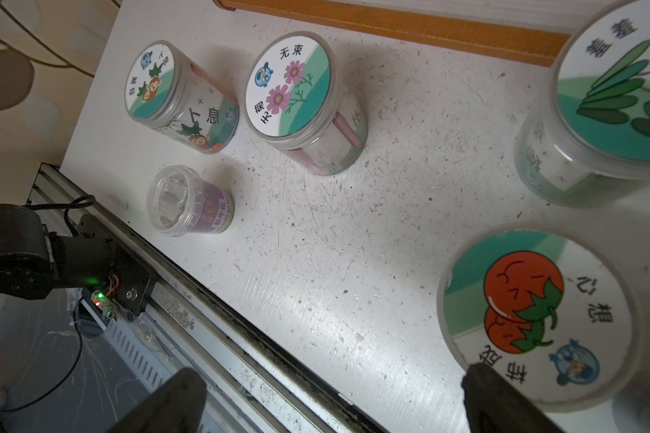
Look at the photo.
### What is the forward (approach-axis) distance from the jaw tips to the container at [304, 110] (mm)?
151

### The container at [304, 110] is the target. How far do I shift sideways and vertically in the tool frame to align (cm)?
left: 1.9, up: 7.3

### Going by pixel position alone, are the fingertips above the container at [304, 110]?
no

